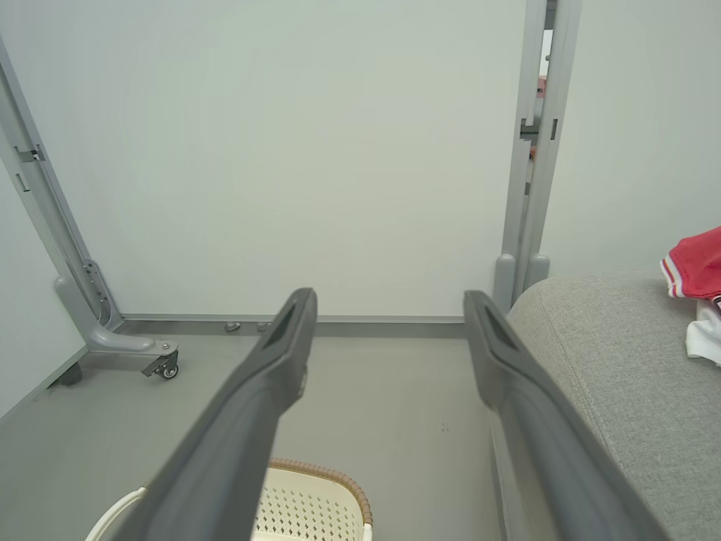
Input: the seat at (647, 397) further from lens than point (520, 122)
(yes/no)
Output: No
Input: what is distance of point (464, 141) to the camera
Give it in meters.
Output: ~0.641 m
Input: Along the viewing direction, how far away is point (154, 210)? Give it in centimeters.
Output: ~78.2 cm
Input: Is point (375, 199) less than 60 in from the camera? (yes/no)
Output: Yes
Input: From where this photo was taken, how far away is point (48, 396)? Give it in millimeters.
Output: ~808 mm
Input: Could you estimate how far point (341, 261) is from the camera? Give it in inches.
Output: ~30.9 in
